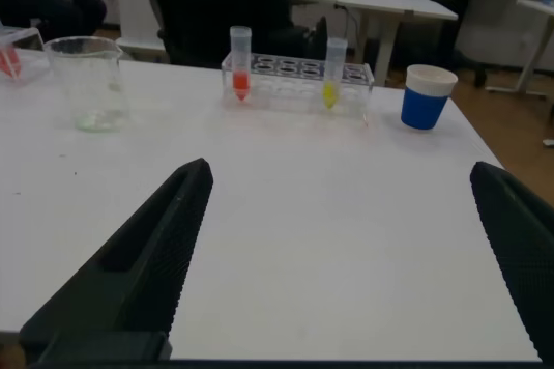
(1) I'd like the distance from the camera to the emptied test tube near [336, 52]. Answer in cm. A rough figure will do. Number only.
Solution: 52
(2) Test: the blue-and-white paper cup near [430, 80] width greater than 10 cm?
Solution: no
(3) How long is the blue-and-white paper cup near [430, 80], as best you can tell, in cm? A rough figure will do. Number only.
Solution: 10
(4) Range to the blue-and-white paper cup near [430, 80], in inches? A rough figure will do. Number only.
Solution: 20
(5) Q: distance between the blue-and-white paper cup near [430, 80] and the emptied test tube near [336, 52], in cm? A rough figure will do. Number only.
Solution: 15
